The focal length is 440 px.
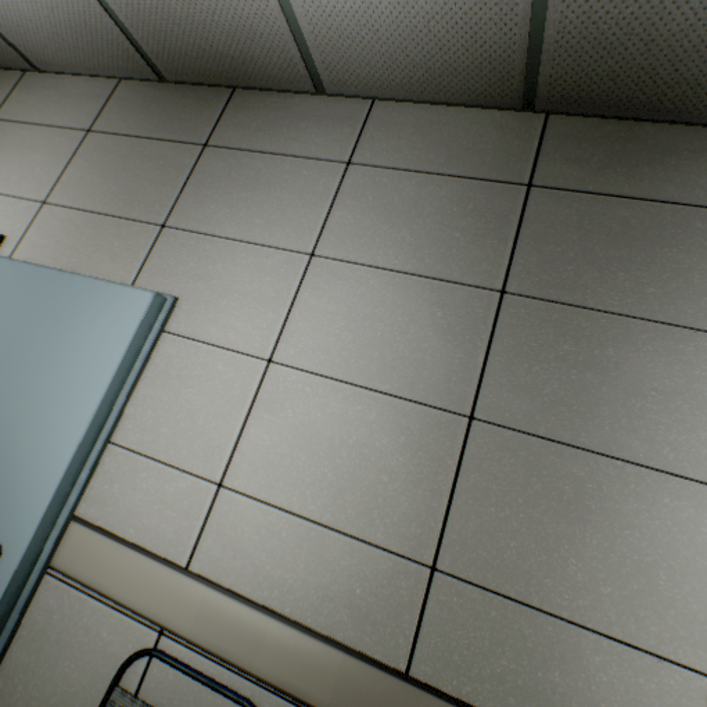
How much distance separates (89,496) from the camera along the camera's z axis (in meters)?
1.86

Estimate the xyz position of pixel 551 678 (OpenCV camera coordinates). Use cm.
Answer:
(56, 90, 128)

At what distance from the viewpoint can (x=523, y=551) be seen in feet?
4.53

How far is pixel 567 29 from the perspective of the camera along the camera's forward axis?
1.41 metres

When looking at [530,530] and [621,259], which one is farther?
[621,259]

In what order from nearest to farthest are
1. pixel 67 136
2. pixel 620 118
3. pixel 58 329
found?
1. pixel 620 118
2. pixel 58 329
3. pixel 67 136

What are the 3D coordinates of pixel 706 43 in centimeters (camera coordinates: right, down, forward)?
(115, -101, 129)

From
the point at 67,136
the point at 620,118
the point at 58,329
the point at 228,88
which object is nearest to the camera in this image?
the point at 620,118

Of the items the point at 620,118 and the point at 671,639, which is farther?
the point at 620,118

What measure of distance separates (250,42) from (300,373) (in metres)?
1.55

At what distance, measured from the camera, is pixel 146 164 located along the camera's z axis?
2.35 meters

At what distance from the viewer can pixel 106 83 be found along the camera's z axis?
8.69 feet

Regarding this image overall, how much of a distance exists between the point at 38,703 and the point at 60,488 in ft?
2.36

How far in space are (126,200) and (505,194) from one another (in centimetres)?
187

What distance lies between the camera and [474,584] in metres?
1.39

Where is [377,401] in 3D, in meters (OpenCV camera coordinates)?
(0.09, 0.17, 1.64)

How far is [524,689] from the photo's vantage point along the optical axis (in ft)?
4.23

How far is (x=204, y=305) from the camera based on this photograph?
1.98 meters

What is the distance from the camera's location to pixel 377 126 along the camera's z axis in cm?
201

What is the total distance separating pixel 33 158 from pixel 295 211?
174 cm

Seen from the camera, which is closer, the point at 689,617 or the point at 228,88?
the point at 689,617

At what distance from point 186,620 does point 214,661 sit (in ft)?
0.52

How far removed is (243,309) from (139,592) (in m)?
1.06
